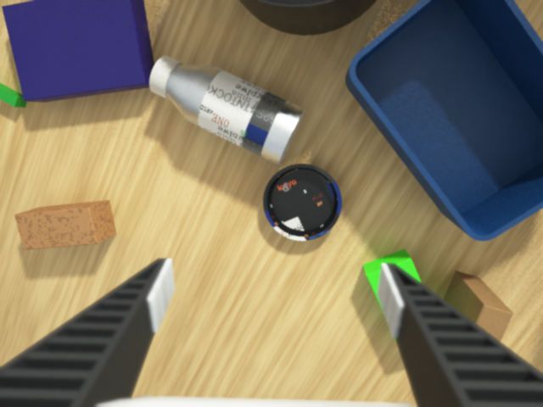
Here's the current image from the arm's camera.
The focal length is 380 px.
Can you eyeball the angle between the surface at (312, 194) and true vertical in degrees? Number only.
90
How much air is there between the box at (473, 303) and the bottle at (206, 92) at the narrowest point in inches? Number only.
6.8
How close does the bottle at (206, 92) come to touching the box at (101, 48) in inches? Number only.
0.3
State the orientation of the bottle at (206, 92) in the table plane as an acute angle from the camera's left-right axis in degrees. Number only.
25
